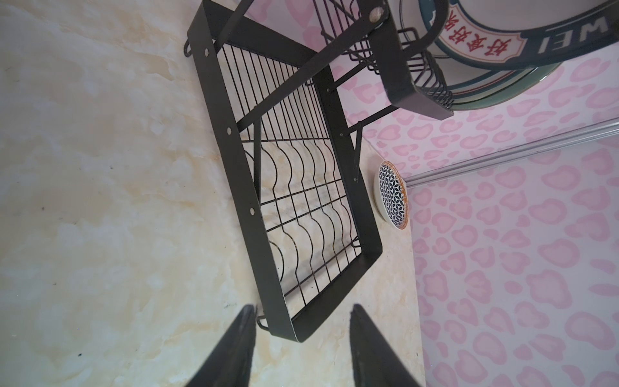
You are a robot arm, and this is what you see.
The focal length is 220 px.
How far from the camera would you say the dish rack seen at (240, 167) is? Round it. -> 0.26 m.
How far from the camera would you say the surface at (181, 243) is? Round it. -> 0.25 m.
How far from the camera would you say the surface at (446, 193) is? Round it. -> 0.82 m.
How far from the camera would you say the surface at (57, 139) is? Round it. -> 0.20 m.
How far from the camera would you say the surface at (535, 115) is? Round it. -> 0.59 m.
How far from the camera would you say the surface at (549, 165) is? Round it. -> 0.64 m.
